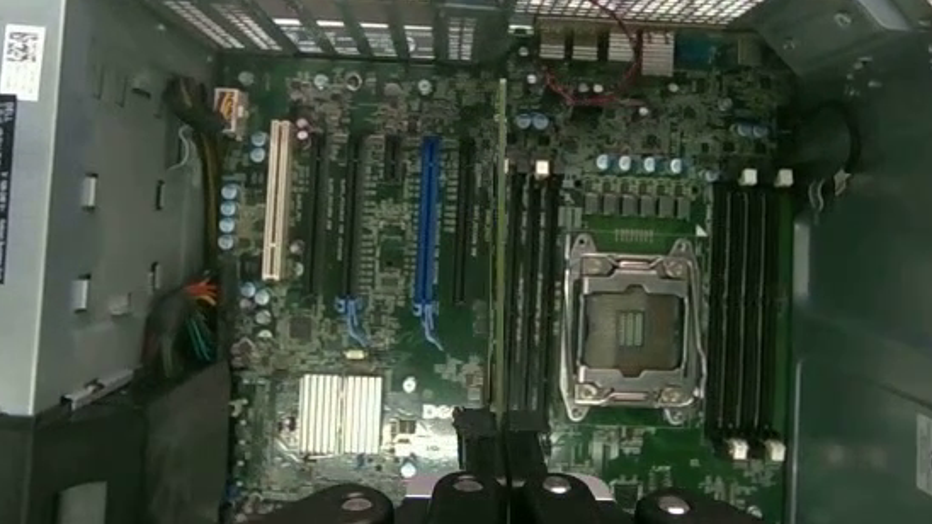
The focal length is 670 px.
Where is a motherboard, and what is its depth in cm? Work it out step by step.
Pixel: (546, 232)
Edges: (240, 274), (788, 274)
Size in the image = 788 - 240 = 548 px
True size ≈ 30.4 cm
Distance from the camera = focal length × true size / size in the image = 670 × 30.4 / 548 = 37.2 cm
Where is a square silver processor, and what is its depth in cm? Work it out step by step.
Pixel: (630, 330)
Edges: (632, 256), (632, 405)
Size in the image = 405 - 256 = 149 px
True size ≈ 8.2 cm
Distance from the camera = focal length × true size / size in the image = 670 × 8.2 / 149 = 36.9 cm
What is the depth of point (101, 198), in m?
0.261
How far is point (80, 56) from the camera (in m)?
0.240
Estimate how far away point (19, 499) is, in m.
0.218
